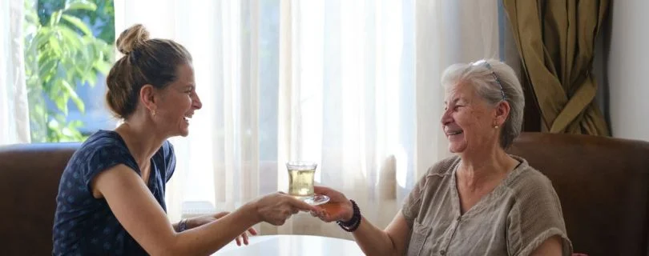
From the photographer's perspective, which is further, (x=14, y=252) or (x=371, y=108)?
(x=371, y=108)

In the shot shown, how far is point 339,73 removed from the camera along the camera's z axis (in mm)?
2969

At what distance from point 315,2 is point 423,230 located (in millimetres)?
1180

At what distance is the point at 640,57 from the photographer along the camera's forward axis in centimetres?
256

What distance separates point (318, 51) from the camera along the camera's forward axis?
2.97m

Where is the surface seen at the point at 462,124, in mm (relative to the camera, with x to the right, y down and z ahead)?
(381, -10, 2068)

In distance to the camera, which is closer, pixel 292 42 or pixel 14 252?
pixel 14 252

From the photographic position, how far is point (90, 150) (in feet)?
6.10

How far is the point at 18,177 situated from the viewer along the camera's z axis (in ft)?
7.99

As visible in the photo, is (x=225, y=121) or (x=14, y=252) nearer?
(x=14, y=252)

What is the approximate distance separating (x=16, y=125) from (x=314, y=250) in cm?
148

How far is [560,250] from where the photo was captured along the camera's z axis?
6.11 ft

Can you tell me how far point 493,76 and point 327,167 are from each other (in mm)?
1097

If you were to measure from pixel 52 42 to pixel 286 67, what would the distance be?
1.00 m

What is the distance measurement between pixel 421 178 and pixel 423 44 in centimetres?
84

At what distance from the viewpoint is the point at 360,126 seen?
297 cm

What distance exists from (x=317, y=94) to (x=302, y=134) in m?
0.17

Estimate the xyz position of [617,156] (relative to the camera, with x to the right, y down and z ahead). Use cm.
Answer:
(93, 9, 237)

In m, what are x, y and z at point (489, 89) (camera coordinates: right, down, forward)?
(0.45, -0.11, 2.05)

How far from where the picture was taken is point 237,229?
1.81 metres

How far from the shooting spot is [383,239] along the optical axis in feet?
7.17
